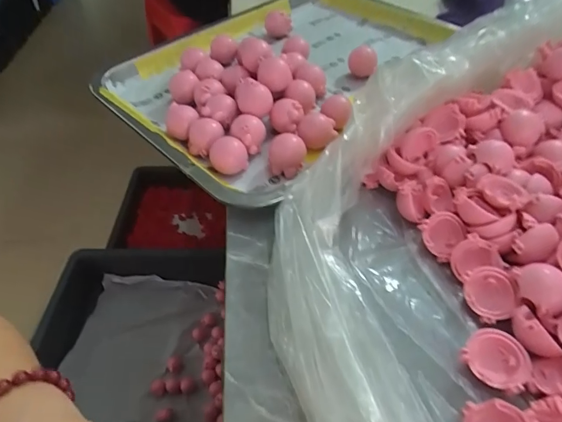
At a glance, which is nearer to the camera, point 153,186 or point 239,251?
point 239,251

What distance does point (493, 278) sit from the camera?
0.238 meters

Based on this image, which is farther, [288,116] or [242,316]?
[288,116]

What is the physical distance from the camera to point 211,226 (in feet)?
4.108

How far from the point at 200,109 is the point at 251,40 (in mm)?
87

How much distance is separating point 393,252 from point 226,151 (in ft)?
0.478

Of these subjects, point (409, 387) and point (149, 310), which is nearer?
point (409, 387)

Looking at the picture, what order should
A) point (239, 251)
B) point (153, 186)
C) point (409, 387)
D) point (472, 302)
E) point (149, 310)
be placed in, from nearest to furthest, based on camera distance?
point (409, 387) → point (472, 302) → point (239, 251) → point (149, 310) → point (153, 186)

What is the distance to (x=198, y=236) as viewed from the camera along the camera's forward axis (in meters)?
1.242

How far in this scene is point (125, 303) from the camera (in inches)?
36.79

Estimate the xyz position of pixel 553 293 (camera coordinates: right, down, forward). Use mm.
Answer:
(149, 45, 219)

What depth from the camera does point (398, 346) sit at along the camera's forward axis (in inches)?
8.88

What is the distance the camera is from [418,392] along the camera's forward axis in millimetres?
209

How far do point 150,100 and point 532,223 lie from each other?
0.345m

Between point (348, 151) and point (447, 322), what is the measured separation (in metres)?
0.124

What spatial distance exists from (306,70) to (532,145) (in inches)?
8.02

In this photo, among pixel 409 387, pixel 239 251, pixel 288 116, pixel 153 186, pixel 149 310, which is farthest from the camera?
pixel 153 186

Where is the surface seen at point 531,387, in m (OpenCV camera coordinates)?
(0.126, 0.089, 0.201)

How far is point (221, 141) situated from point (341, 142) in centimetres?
9.6

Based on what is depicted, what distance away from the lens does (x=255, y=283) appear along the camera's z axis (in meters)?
0.256

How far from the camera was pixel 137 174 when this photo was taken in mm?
1235

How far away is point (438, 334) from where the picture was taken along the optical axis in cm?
23.1

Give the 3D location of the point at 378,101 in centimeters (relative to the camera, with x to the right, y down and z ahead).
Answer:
(6.9, -7.8, 28.3)
